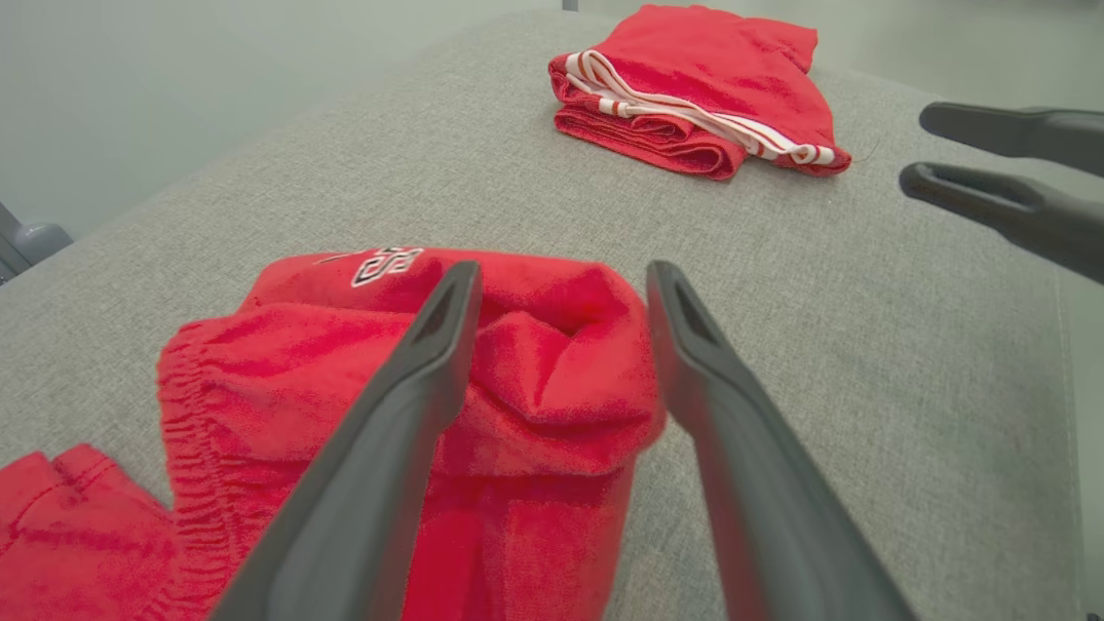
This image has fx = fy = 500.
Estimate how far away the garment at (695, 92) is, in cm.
33.5
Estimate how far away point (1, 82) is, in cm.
41.7
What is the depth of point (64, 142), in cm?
47.4
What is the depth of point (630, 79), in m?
0.332
